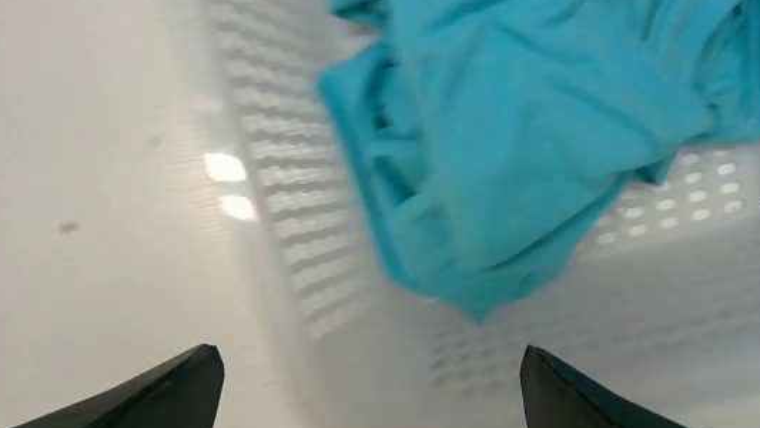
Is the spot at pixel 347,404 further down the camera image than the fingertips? yes
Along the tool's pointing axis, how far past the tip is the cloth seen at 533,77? approx. 10.5 cm
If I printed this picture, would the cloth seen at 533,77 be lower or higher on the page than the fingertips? higher
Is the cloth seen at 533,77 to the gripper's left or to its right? right
